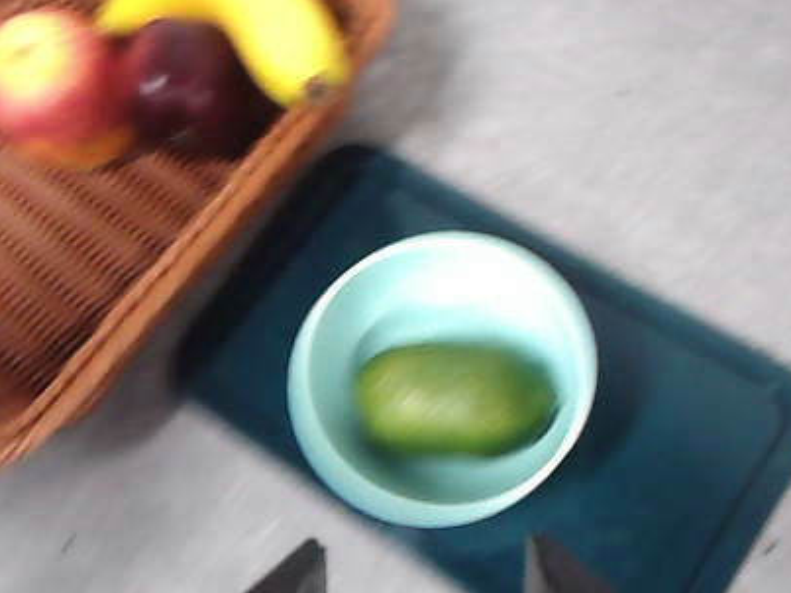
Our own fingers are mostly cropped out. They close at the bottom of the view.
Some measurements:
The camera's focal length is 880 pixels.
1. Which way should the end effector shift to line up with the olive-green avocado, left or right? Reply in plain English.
That's right.
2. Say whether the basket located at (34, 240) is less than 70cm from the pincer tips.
yes
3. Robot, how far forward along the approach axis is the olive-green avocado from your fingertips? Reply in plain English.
Around 21.7cm to go.
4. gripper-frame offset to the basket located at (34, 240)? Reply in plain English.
It's 19.7cm left, 3.7cm down and 33.9cm forward.
